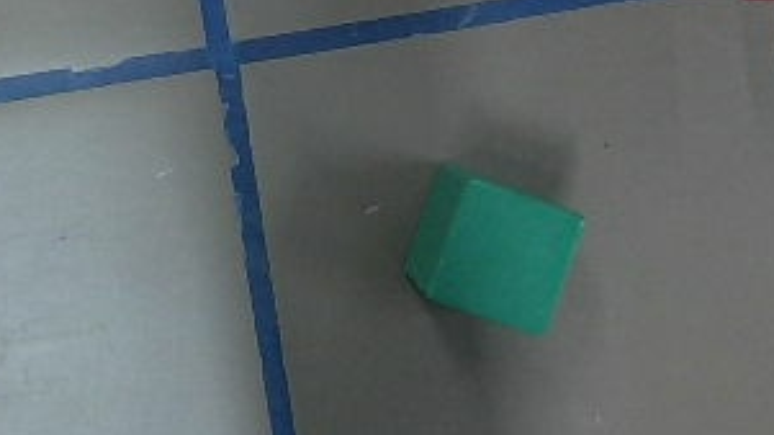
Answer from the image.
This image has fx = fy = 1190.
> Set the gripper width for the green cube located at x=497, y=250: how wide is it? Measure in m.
0.060 m
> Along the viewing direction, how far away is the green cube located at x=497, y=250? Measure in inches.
17.6 in
